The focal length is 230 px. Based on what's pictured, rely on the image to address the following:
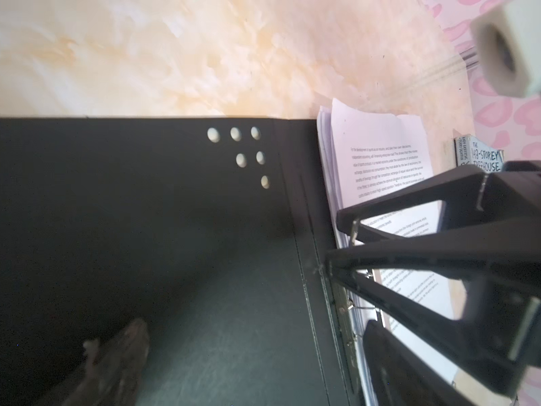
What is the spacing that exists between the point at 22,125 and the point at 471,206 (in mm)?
218

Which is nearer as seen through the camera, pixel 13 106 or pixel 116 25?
pixel 13 106

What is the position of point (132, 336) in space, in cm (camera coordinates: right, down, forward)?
(-5.2, 4.6, 8.0)

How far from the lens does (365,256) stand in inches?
4.67

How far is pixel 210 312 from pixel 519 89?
0.17 meters

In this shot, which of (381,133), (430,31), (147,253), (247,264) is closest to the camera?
(147,253)

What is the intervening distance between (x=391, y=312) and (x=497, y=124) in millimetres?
709

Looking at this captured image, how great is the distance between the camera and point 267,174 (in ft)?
0.50

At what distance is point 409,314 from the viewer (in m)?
0.12

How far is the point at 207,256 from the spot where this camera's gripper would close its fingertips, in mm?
43

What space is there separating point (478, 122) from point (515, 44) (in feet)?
2.24

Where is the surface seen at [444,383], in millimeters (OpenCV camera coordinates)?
(47, 46, 66)

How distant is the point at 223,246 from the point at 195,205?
26 millimetres

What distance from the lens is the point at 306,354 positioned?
0.16 meters

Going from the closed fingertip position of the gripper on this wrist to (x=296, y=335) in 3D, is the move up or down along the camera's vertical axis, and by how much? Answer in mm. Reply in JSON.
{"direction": "down", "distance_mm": 32}

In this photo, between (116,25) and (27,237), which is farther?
(116,25)

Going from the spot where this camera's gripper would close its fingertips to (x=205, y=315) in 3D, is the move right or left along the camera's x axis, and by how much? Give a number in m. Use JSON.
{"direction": "left", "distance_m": 0.025}

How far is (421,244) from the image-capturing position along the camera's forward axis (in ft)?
0.34

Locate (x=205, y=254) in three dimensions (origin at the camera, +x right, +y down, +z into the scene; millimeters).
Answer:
(-35, 26, 119)

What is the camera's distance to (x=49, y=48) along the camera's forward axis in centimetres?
8.6

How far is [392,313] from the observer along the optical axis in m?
0.12

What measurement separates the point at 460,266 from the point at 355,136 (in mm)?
149

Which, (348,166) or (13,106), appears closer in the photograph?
(13,106)

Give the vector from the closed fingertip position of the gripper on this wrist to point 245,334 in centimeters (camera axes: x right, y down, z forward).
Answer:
(-0.6, 2.0, 3.6)

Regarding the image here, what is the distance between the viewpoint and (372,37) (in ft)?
0.91

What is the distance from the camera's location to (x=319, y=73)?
0.670 feet

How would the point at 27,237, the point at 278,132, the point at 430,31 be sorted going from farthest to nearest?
the point at 430,31
the point at 278,132
the point at 27,237
